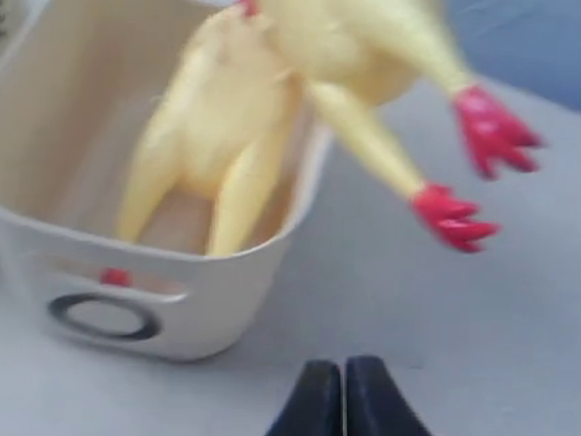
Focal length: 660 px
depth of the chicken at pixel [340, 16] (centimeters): 35
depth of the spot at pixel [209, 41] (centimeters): 47
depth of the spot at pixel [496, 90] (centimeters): 68
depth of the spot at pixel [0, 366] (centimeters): 44
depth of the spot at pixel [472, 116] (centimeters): 31
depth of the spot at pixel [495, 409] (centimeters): 47
